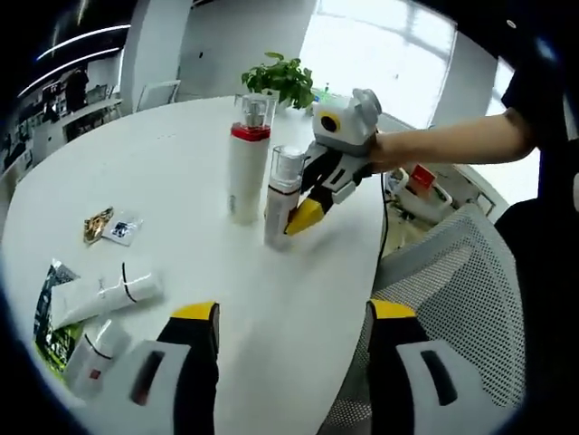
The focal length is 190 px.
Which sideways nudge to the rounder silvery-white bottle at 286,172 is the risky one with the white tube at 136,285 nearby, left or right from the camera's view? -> Left.
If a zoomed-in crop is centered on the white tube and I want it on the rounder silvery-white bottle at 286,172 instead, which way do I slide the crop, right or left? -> Right.
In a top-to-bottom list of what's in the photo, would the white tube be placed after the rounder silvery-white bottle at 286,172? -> Yes.
